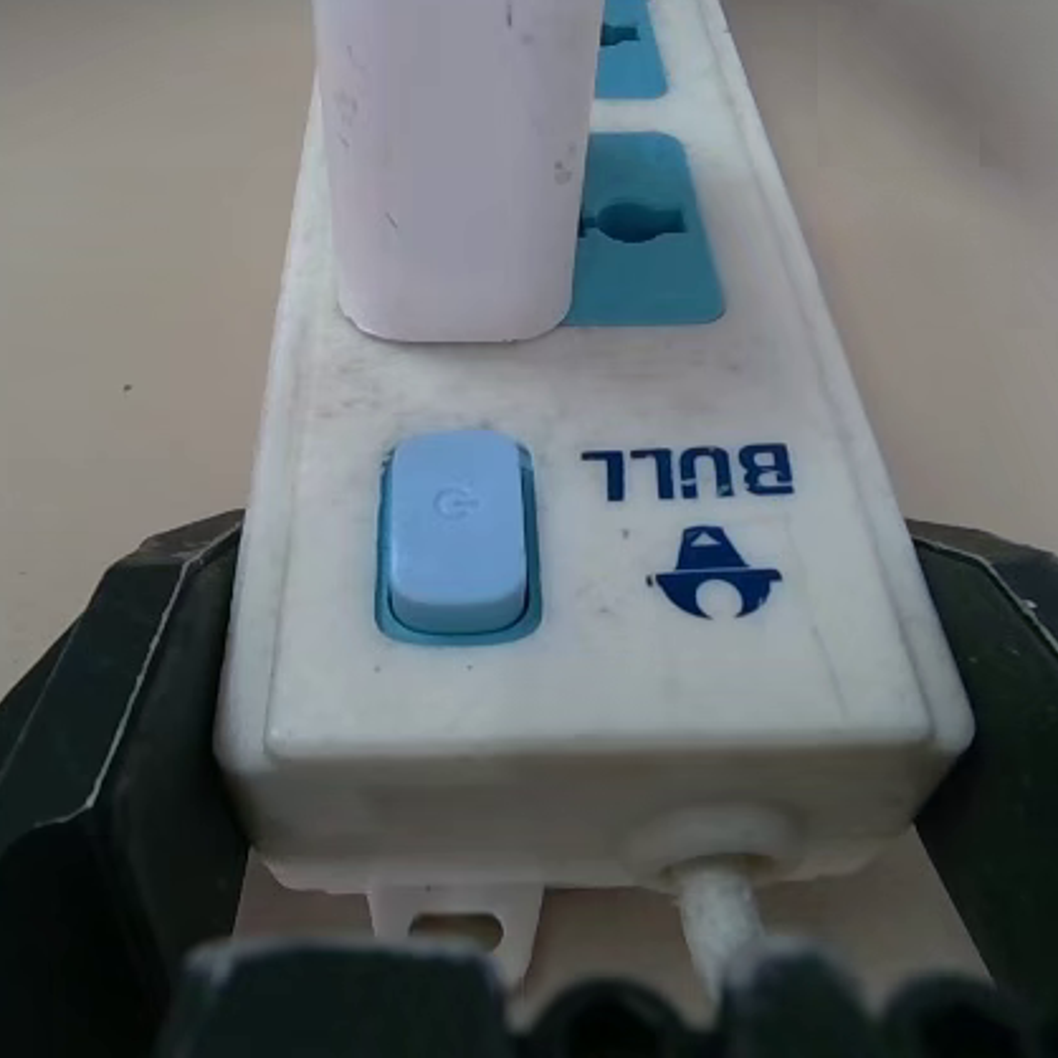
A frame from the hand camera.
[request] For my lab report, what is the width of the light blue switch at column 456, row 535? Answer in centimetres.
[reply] 1.1 cm
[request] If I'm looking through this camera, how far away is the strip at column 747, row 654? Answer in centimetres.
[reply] 7.4 cm
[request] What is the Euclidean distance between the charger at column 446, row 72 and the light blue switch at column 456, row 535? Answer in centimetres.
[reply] 3.5 cm
